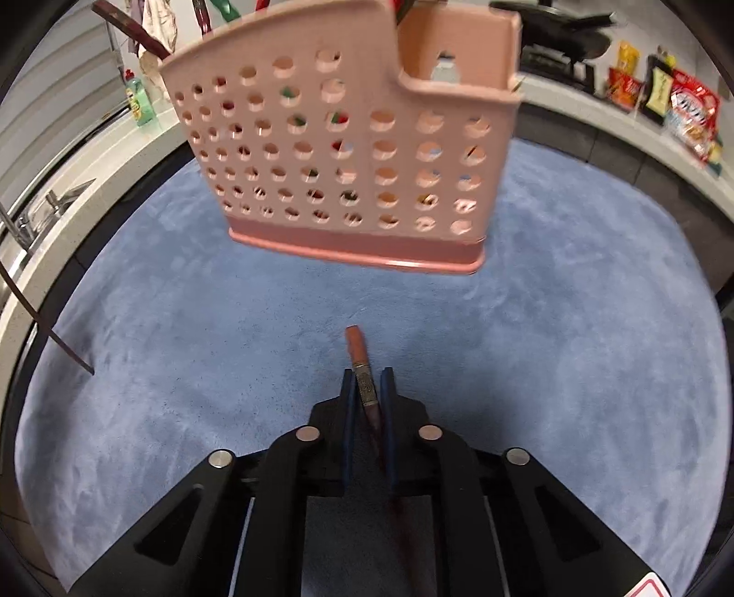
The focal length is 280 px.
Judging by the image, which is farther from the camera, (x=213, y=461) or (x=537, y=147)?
(x=537, y=147)

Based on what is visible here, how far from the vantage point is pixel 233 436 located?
0.389 ft

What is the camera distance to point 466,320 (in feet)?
0.469

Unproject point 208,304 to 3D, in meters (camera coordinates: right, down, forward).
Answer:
(-0.104, -0.003, 0.164)

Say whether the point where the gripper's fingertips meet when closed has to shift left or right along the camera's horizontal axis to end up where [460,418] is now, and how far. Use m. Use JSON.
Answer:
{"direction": "right", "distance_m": 0.040}

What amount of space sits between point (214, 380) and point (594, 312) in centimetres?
22.7

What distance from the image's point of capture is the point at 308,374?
134mm

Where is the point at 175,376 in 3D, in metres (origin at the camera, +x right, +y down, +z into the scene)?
(-0.115, 0.040, 0.137)

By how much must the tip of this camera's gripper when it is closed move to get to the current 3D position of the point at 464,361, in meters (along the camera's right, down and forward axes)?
(0.045, -0.011, 0.002)

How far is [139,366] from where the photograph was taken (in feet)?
0.464

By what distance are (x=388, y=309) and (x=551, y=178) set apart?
0.223 m

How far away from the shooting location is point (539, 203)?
0.195m

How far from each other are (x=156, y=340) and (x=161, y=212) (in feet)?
0.597

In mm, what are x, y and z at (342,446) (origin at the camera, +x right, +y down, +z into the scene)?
(-8, 41, 77)

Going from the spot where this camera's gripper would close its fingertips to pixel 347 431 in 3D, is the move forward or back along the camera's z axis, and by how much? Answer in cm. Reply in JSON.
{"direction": "back", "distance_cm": 4.6}

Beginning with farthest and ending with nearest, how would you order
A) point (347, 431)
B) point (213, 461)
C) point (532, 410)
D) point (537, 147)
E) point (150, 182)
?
point (150, 182)
point (537, 147)
point (532, 410)
point (347, 431)
point (213, 461)

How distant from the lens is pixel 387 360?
0.135m

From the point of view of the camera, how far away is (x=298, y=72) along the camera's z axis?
8.0 cm

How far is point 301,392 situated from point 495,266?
5.20 inches

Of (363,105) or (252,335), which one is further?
(252,335)

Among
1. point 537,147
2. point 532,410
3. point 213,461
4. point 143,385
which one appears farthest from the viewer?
point 537,147

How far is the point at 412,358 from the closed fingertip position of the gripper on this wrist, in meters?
0.024

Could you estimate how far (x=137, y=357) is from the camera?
14.5 cm

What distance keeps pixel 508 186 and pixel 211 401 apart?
0.267 meters

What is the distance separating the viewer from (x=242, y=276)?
0.570 ft

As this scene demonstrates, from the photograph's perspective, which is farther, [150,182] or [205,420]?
[150,182]

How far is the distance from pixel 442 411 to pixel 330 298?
85mm
